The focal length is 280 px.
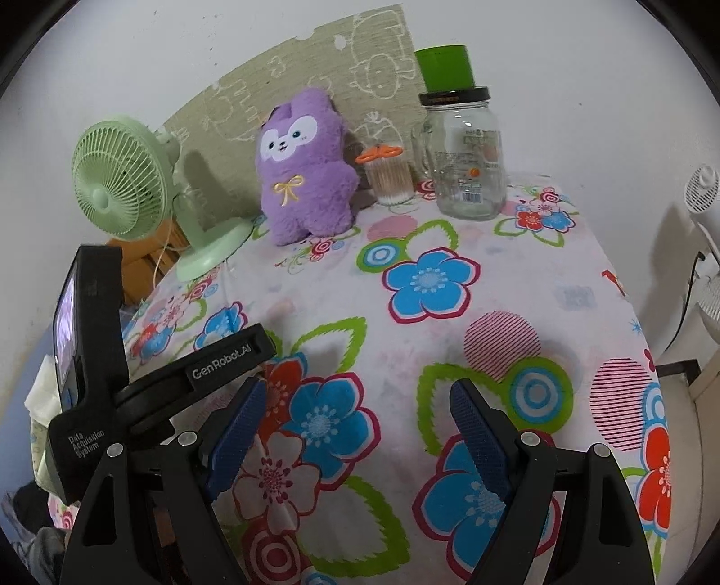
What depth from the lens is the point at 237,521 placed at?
0.401 feet

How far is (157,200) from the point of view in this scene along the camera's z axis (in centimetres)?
28.2

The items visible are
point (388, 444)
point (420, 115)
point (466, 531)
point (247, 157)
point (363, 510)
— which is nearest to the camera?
point (466, 531)

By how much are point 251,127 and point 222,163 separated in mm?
100

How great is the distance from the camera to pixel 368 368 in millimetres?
180

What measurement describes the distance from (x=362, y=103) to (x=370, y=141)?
6.1 cm

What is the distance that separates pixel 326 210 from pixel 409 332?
0.187 metres

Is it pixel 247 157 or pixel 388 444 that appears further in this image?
pixel 247 157

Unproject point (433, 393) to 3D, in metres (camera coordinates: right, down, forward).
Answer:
(0.044, 0.050, 0.153)

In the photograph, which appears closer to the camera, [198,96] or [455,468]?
[455,468]

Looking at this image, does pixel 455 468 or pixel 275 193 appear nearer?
pixel 455 468

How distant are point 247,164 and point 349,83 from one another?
0.231 m

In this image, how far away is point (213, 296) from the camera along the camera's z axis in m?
0.324

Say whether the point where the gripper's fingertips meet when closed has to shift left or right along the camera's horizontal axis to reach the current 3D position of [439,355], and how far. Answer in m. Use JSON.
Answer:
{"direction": "right", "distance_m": 0.051}

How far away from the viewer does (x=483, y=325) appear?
17.3 centimetres

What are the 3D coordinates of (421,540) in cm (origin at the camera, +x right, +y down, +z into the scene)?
(3.1, 11.2, 9.6)

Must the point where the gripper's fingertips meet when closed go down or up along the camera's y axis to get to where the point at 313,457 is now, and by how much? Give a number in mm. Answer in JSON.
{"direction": "down", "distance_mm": 52}

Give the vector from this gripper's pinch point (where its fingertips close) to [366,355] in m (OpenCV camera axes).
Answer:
(0.005, -0.004, 0.059)

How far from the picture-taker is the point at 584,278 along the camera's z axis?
0.165 m

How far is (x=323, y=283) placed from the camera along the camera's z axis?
0.862 feet

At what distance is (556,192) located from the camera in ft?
0.839

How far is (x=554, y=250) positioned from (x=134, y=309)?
46.10 inches

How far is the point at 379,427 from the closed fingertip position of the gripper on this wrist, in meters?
0.039

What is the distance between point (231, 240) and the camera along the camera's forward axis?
408 millimetres

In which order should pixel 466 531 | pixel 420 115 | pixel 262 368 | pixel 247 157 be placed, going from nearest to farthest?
pixel 466 531 < pixel 262 368 < pixel 420 115 < pixel 247 157

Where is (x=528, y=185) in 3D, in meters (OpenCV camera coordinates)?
(0.220, -0.159, 0.283)

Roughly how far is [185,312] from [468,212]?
369 mm
